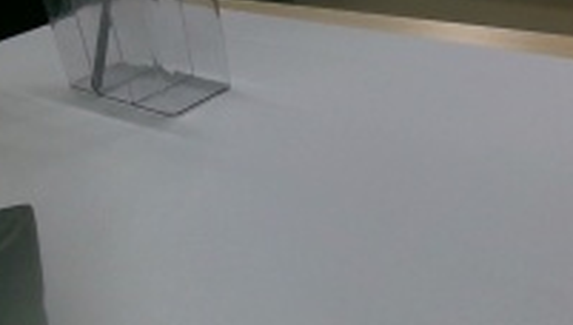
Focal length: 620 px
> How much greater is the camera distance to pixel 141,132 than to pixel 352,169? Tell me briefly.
Looks like 7.1 centimeters.
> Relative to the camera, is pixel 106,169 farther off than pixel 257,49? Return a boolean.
False
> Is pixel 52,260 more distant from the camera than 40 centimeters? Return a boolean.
False
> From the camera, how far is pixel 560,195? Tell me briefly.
28.4 centimeters, roughly.
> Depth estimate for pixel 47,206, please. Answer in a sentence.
I'd say 33.0 centimeters.
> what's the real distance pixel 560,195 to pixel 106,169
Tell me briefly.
Around 24.2 centimeters, point to point.
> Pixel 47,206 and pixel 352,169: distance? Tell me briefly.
Just about 16.4 centimeters.
